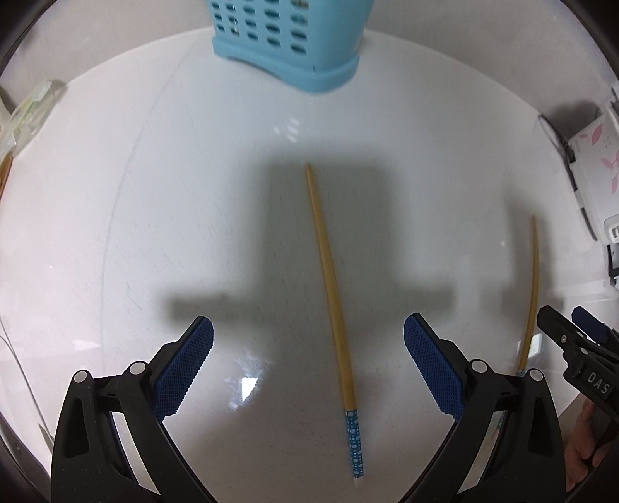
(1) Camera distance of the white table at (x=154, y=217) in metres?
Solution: 0.143 m
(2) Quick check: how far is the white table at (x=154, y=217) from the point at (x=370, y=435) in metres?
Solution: 0.215 m
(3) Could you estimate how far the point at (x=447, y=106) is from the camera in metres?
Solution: 0.188 m
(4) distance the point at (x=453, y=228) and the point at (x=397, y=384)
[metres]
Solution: 0.122 m
